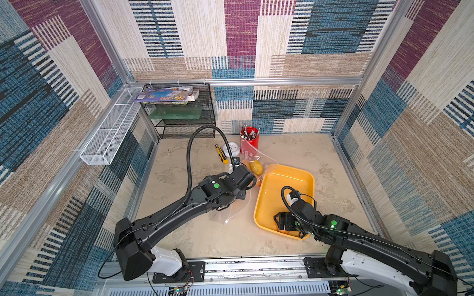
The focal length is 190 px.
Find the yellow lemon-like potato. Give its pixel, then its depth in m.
(256, 167), 0.956 m
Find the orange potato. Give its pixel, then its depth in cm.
(245, 161), 98.4 cm
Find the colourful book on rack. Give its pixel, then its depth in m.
(175, 95), 0.831 m
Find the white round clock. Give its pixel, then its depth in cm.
(234, 149), 111.9 cm
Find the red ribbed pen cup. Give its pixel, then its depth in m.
(249, 135), 1.015 m
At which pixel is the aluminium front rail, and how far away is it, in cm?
(230, 276), 74.4 cm
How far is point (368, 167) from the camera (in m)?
0.971
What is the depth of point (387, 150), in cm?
84.3
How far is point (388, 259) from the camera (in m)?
0.467
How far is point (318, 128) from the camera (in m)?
1.244
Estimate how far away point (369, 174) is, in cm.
96.5
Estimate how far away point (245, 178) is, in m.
0.556
